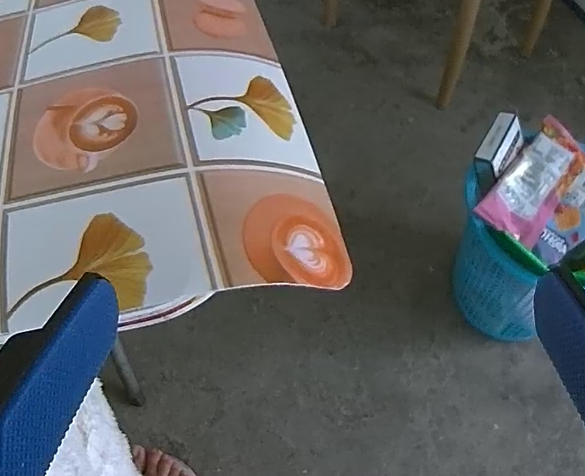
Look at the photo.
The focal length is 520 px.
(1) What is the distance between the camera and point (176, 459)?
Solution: around 59.5 centimeters
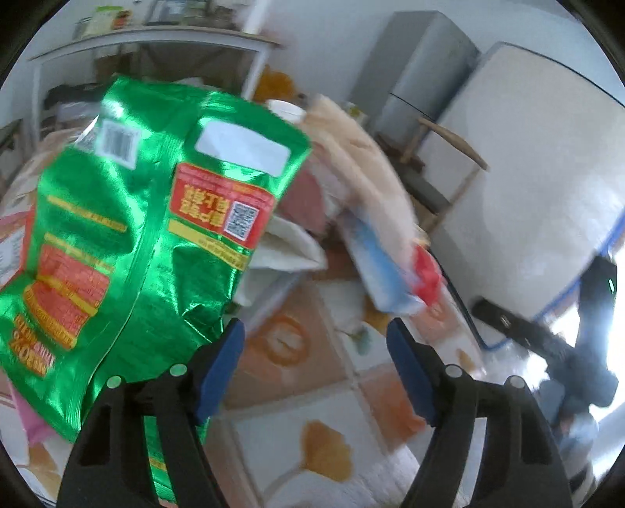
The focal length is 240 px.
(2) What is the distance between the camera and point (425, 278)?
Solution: around 21.0 centimeters
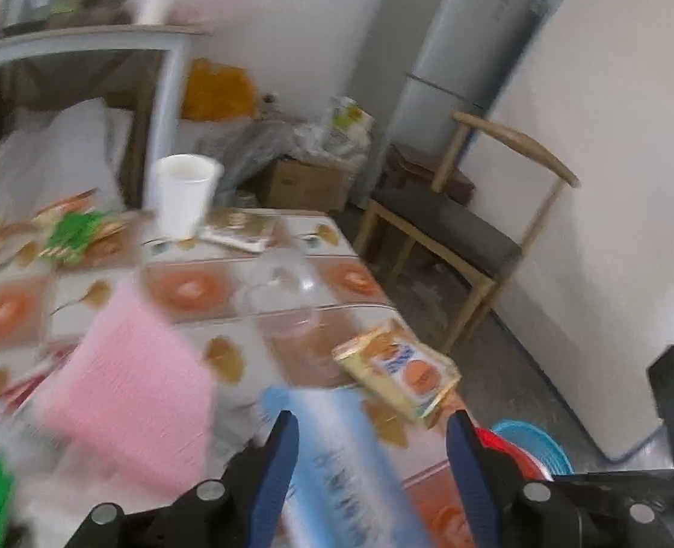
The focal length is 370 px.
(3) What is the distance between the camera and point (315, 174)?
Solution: around 143.5 centimeters
